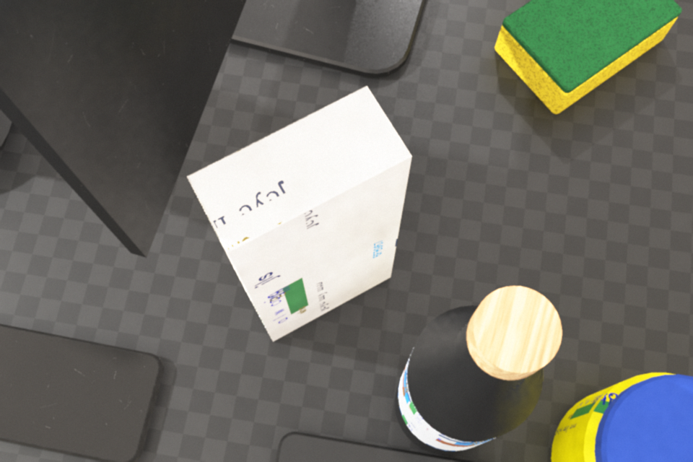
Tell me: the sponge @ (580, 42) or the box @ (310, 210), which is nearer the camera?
the box
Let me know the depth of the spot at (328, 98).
55.5 cm
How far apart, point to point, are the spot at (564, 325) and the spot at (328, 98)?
22.2 cm
